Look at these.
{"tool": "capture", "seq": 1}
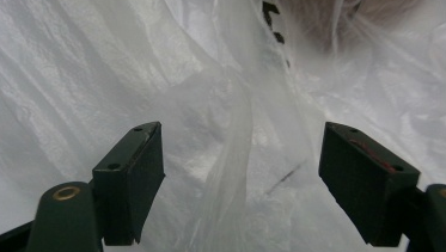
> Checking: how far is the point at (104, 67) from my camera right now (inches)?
5.8 inches
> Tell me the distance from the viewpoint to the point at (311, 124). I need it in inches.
6.4 inches
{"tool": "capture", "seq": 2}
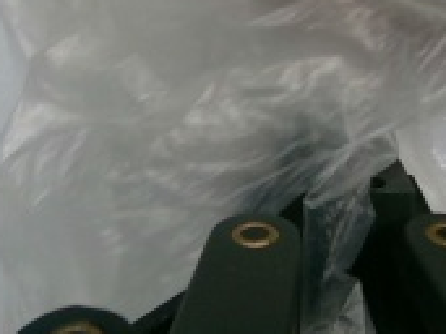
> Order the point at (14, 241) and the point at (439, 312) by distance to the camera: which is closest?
the point at (439, 312)
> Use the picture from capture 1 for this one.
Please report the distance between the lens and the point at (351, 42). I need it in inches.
7.2 inches
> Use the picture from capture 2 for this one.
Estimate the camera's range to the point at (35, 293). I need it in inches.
5.7 inches
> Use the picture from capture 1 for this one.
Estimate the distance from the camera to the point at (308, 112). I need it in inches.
6.5 inches
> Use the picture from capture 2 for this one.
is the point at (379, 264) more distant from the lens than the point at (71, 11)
nope
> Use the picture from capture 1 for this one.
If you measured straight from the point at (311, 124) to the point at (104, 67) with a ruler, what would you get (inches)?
5.1 inches
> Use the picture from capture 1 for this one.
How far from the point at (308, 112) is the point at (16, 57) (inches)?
6.9 inches
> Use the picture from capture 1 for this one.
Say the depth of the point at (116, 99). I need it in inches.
5.7 inches
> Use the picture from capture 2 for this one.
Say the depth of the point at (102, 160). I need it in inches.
6.0 inches
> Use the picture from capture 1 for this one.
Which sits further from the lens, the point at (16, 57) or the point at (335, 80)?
the point at (335, 80)
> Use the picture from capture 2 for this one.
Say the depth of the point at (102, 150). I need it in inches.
6.0 inches
